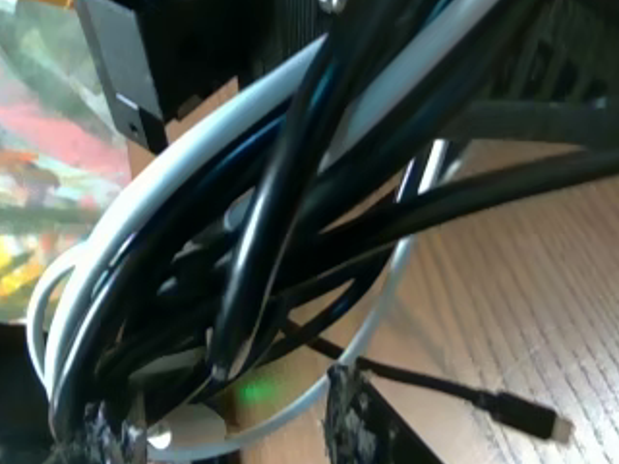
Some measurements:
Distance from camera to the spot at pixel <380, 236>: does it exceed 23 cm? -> no
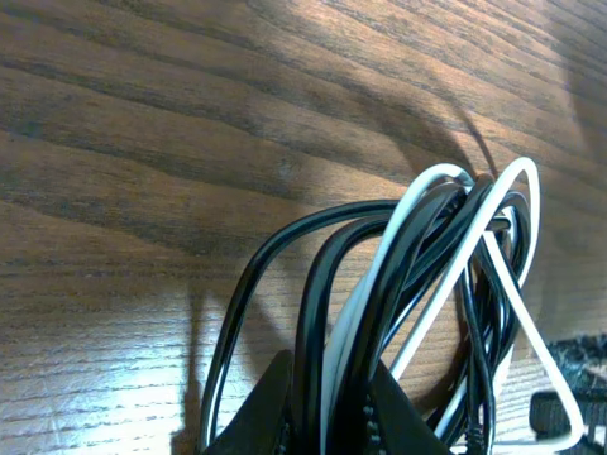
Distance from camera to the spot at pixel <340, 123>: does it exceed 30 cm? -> no
